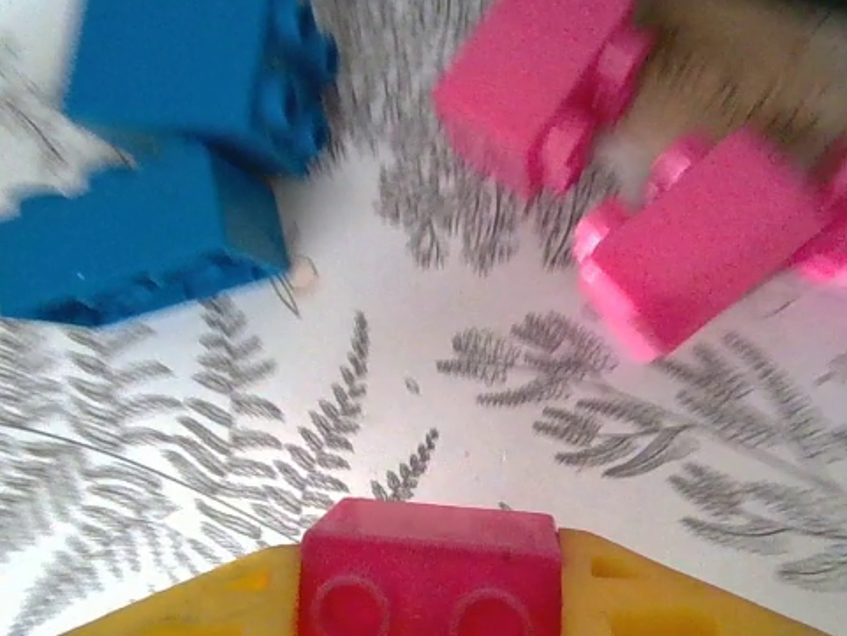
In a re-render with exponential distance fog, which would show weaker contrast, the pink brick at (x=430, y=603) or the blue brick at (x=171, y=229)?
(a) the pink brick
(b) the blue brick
b
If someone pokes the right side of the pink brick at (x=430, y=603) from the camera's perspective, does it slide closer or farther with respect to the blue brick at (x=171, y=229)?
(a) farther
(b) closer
b
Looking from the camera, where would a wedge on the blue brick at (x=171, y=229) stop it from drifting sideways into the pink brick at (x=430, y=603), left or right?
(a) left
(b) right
b
